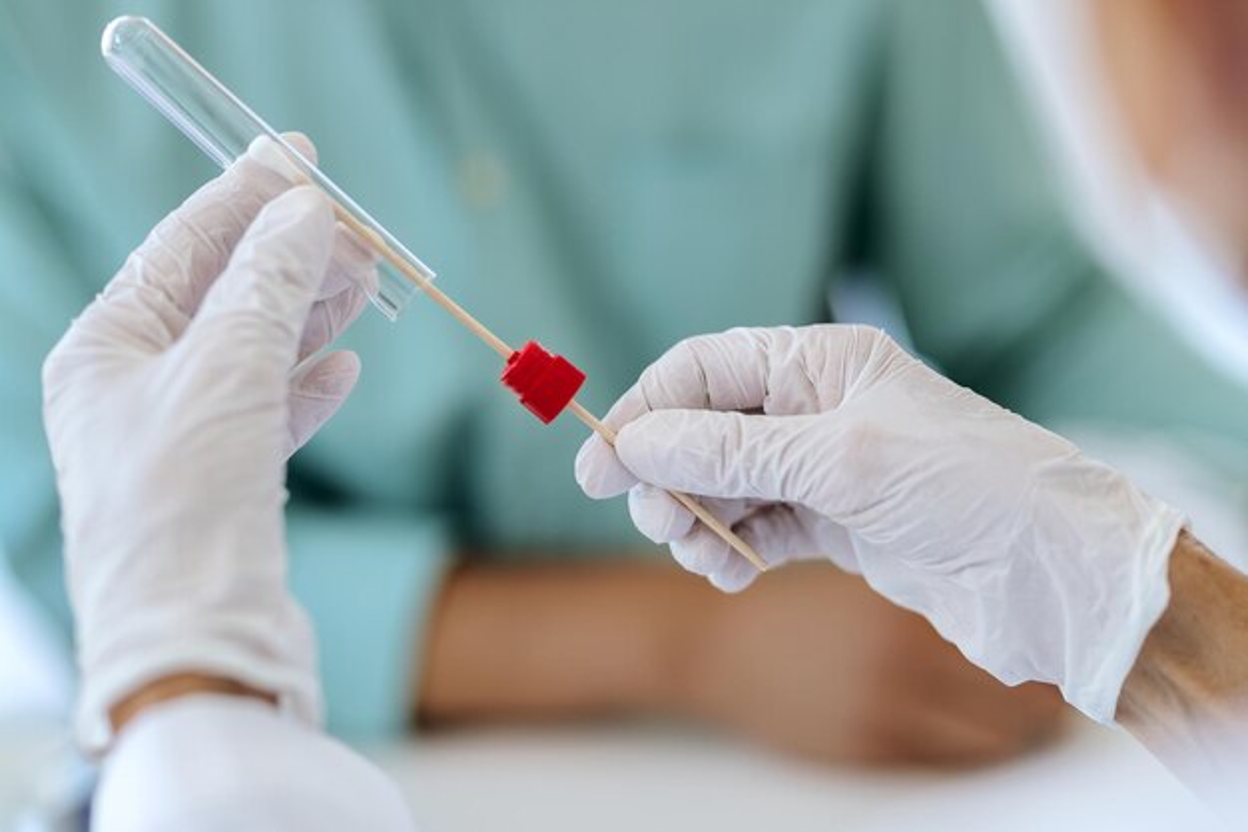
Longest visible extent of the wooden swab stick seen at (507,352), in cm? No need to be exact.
16
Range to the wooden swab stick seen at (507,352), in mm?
606
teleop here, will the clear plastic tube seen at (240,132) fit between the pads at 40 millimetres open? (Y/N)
Y
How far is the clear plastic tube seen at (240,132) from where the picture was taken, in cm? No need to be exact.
62
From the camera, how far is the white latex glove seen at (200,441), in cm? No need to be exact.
55
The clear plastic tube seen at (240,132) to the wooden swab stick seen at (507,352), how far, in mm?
105
